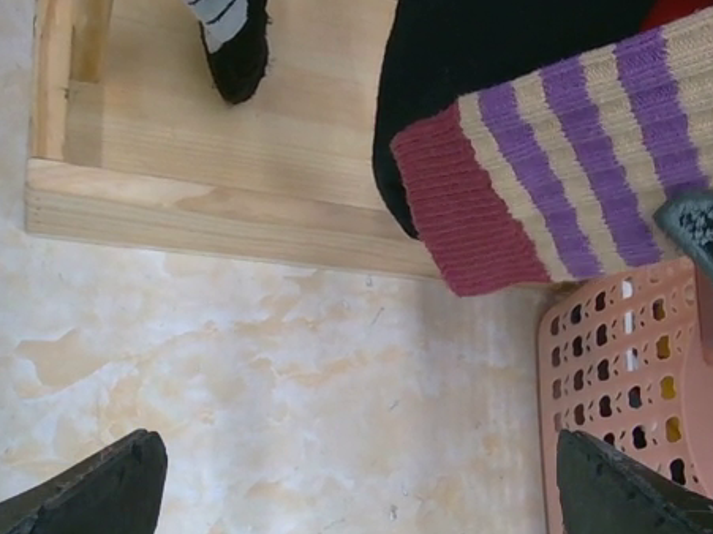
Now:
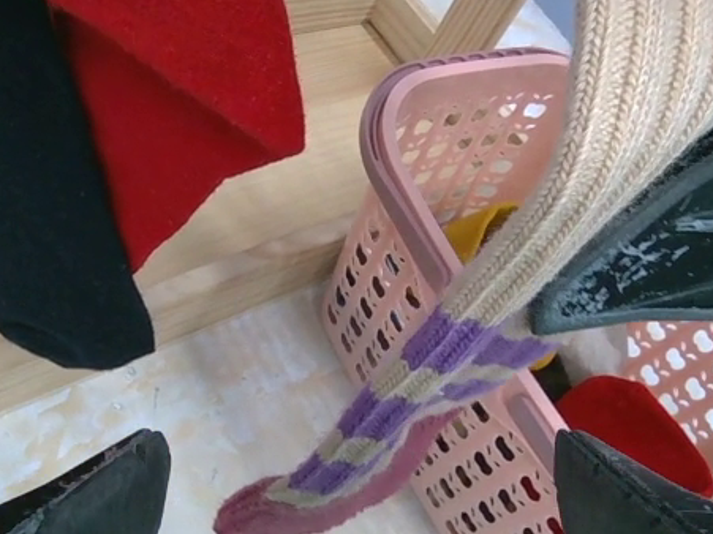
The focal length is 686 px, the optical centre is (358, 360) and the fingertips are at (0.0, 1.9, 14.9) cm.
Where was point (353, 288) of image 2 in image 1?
[595, 313]
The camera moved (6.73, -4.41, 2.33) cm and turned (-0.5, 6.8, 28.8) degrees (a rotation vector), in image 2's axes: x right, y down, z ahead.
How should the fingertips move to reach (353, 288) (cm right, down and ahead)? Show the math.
In image 1: (595, 313)
Lens distortion: small
Without the rotation = (595, 313) rotated by (0.5, -6.8, -28.8) degrees = (459, 223)
Disparity in x = 459 - 353 = 106 px
Pixels from centre = 459 - 358 = 101 px
Depth = (focal length × move right - pixels from centre × move ahead) / disparity = (686 × 6.73 - 101 × 2.33) / 106 = (4616.78 - 235.33) / 106 = 4381.45 / 106 = 41.3 cm
Right of the camera = (x - centre x) × depth / focal length = (353 - 358) × 41.3 / 686 = -0.3 cm
Down from the camera = (y - centre y) × depth / focal length = (288 - 360) × 41.3 / 686 = -4.3 cm
From the fingertips = (right, down, depth) - fingertips = (-0.3, -4.3, 41.3) - (0.0, 1.9, 14.9) = (-0.3, -6.2, 26.4) cm
Between the fingers? no
